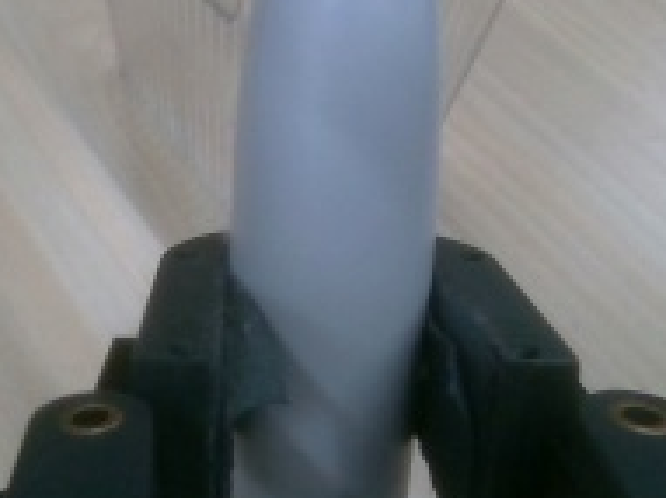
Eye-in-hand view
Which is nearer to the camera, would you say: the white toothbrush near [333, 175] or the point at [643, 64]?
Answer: The white toothbrush near [333, 175].
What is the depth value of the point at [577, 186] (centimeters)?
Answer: 29.0 centimeters.
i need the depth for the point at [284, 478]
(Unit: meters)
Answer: 0.092 meters.
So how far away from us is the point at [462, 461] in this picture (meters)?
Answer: 0.082 meters.
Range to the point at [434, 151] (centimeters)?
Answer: 8.9 centimeters.
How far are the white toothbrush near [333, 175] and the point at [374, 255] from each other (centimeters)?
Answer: 1.0 centimeters.
